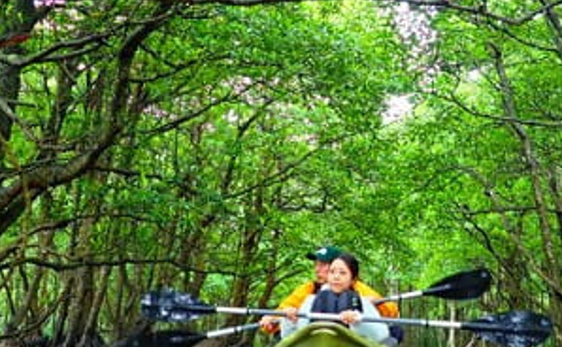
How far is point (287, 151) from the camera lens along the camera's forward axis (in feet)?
66.2

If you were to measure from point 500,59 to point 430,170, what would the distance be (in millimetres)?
2465

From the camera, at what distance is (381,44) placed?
14902mm

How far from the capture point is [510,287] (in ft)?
71.2

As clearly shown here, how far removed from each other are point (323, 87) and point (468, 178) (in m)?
8.25

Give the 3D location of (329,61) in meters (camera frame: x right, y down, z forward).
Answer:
(0.61, -1.42, 11.90)

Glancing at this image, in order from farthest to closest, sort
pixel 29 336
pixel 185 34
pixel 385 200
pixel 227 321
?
pixel 227 321
pixel 385 200
pixel 29 336
pixel 185 34

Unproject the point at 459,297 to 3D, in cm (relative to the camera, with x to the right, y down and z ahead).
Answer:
(209, 145, 1094)

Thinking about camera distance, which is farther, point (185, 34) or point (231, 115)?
point (231, 115)

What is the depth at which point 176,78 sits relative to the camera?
13.9 meters

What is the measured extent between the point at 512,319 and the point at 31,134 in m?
6.76

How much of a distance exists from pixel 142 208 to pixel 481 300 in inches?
660

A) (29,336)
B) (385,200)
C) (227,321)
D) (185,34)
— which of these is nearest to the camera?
(185,34)

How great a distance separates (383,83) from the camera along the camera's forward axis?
13.3m

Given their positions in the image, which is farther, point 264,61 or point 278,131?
point 278,131

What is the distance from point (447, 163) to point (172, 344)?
267 inches

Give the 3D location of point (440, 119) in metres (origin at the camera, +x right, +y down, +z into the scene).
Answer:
(2.94, -0.99, 17.19)

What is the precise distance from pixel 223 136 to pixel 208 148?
46 cm

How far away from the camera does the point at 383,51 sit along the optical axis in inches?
582

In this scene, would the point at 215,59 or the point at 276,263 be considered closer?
the point at 215,59

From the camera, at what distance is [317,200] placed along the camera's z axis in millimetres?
21927

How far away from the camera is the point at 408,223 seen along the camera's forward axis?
2002cm

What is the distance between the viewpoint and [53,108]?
43.5 ft
